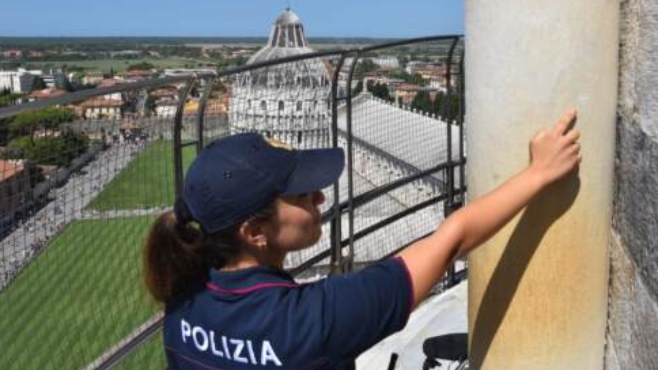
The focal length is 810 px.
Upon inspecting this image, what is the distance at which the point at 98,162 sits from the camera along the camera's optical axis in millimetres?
3158

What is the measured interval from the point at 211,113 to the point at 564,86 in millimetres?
2147

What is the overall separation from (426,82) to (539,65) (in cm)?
438

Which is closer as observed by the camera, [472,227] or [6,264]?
[472,227]

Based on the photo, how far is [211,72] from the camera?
3556 millimetres

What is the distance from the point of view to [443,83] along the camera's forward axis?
6366 mm

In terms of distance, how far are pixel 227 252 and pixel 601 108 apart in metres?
1.02

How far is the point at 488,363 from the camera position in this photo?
2.37m

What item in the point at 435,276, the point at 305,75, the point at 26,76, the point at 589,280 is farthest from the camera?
the point at 26,76

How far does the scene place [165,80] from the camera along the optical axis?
3308mm

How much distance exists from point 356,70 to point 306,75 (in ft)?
6.25

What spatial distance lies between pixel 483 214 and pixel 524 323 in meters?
0.54

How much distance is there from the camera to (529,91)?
206 cm

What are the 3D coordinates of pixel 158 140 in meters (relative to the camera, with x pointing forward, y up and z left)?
(3.61, 0.20, 0.76)

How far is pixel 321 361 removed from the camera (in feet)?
5.68

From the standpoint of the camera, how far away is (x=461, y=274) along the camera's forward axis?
6.88 metres

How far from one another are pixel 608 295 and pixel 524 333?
10.4 inches

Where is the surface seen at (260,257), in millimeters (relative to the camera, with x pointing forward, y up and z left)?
(1889, -171, 161)

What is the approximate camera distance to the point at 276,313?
1713 mm

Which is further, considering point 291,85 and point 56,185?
point 291,85

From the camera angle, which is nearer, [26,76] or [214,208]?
[214,208]

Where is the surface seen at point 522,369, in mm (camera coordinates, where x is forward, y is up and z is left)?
(2317, -531, -558)

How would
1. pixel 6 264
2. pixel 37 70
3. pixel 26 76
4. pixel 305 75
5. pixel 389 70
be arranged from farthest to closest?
1. pixel 37 70
2. pixel 26 76
3. pixel 305 75
4. pixel 389 70
5. pixel 6 264
